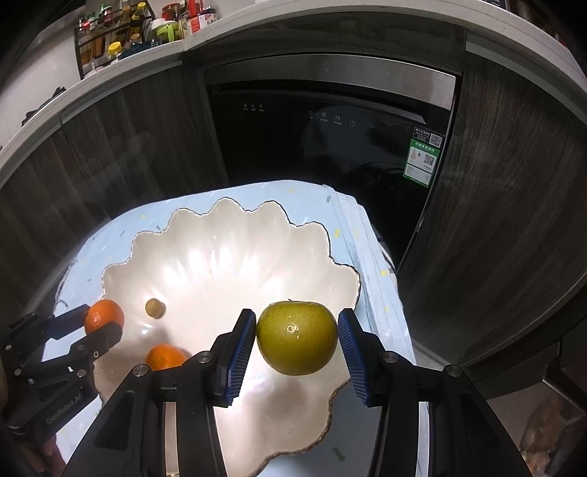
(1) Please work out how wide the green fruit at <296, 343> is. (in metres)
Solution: 0.041 metres
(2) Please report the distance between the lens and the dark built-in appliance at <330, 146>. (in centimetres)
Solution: 36.0 centimetres
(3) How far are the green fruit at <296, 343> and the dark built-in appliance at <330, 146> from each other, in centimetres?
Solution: 35.3 centimetres
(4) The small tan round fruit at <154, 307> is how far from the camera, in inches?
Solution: 8.5 inches
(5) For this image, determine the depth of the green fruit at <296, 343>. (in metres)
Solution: 0.099 metres
